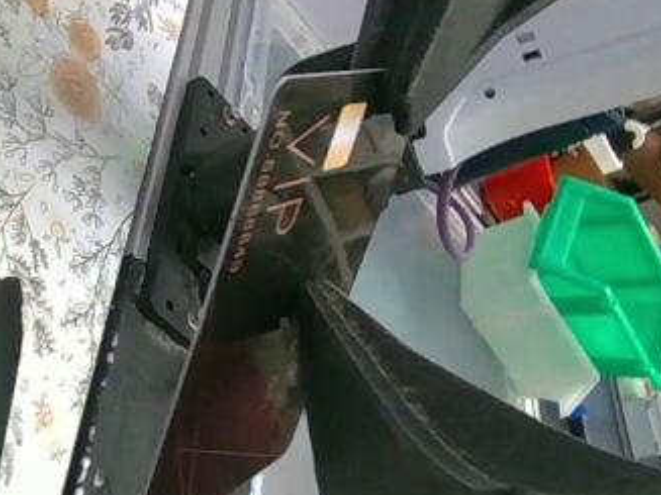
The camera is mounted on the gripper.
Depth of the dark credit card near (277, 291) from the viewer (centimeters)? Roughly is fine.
About 14 centimeters.

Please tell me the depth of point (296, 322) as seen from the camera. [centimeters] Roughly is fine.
15 centimeters from the camera.

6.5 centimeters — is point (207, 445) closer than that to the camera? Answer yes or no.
No

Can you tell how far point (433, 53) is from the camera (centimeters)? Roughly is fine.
It's roughly 14 centimeters from the lens.

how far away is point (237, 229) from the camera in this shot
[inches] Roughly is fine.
5 inches.

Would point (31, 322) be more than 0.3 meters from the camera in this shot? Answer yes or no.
Yes

